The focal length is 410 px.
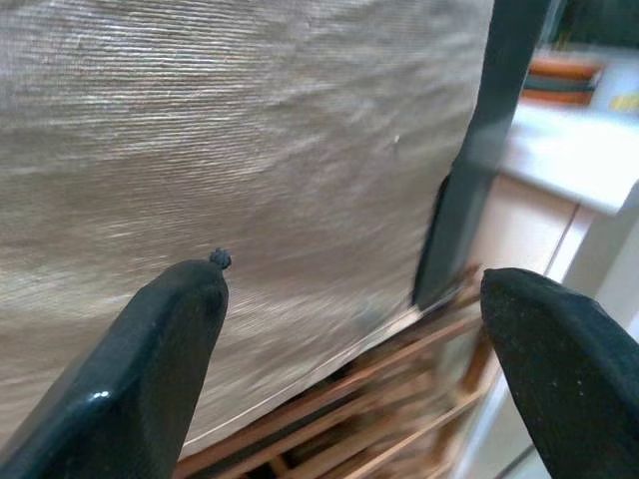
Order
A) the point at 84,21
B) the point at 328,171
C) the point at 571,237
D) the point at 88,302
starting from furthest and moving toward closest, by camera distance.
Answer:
the point at 571,237, the point at 328,171, the point at 88,302, the point at 84,21

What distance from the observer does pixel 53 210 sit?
159 millimetres

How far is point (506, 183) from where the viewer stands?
498mm

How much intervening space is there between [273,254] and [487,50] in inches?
8.06

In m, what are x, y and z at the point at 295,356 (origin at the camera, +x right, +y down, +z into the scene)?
(-0.020, 0.085, 0.291)

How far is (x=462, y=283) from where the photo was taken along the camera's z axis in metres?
0.430

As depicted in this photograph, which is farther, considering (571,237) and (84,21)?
(571,237)

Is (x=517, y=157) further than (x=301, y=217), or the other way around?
(x=517, y=157)

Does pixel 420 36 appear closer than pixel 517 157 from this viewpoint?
Yes

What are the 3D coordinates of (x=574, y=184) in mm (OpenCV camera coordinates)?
(265, -57, 427)

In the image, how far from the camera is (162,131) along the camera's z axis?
16.8 centimetres

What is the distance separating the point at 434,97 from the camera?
10.25 inches

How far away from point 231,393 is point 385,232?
0.155 meters

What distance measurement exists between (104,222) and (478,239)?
490mm

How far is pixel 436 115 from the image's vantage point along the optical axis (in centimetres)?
27.0

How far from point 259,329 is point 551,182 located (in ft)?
1.207

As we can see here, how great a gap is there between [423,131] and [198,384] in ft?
0.757

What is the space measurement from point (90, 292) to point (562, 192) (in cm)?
45.4

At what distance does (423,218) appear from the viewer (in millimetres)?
319

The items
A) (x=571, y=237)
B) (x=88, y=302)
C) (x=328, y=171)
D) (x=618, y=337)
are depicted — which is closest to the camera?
(x=618, y=337)

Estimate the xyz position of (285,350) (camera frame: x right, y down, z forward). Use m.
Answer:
(-0.026, 0.078, 0.282)

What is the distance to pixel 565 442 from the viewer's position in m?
0.070

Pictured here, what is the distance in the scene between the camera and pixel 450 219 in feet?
1.155
